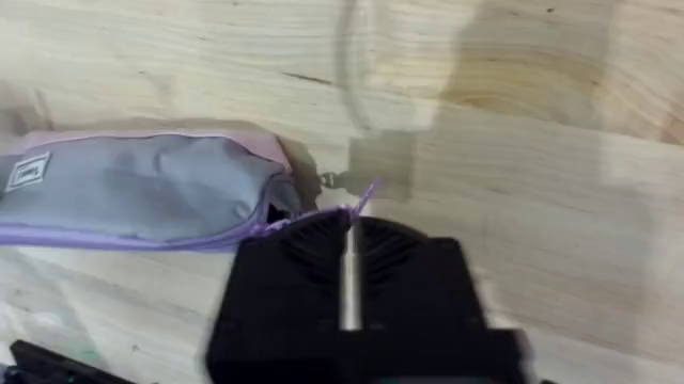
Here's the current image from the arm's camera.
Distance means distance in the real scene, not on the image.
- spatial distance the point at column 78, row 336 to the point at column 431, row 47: 19 inches.
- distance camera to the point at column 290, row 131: 10 inches.
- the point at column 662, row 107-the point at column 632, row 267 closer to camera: The point at column 662, row 107.
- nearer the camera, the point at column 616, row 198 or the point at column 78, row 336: The point at column 616, row 198.
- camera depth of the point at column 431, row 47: 8 inches.
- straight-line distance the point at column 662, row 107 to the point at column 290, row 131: 8 inches.
